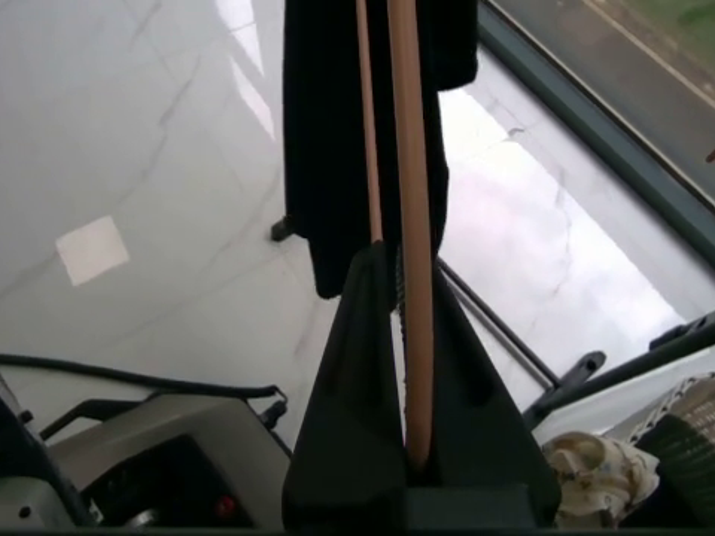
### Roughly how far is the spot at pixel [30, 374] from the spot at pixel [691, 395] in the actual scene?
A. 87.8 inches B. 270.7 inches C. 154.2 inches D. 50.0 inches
D

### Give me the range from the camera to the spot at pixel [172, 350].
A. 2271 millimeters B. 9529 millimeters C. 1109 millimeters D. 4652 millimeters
C

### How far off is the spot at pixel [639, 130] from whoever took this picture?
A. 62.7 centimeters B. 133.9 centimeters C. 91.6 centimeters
B

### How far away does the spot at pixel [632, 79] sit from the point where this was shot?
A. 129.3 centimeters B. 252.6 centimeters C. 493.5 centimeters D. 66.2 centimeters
A

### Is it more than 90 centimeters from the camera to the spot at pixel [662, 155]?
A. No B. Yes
B

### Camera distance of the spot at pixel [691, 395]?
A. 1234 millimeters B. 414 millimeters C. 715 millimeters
C

